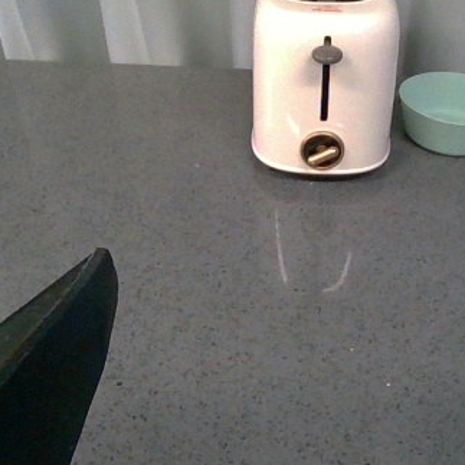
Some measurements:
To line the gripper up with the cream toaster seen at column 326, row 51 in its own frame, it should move 21 millimeters to the right and 91 millimeters down.
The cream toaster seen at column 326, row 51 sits 373 millimeters from the gripper's fingertips.
